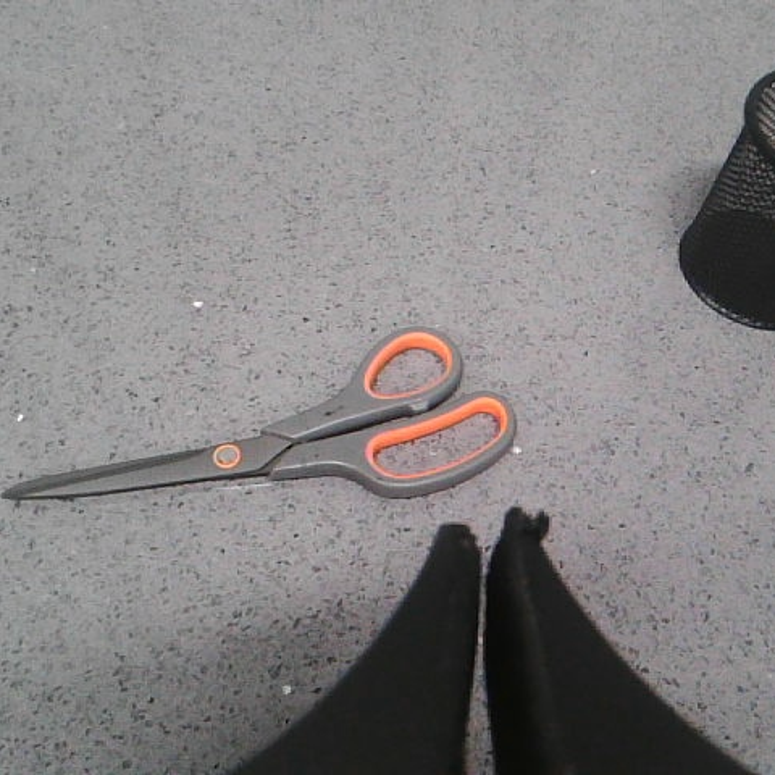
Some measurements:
How far laterally do the gripper fingers have to travel to be aligned with the scissors?
Options: right 60 millimeters | left 60 millimeters
left 60 millimeters
After going 100 millimeters forward, am I still short of the scissors?
Options: Yes | No
Yes
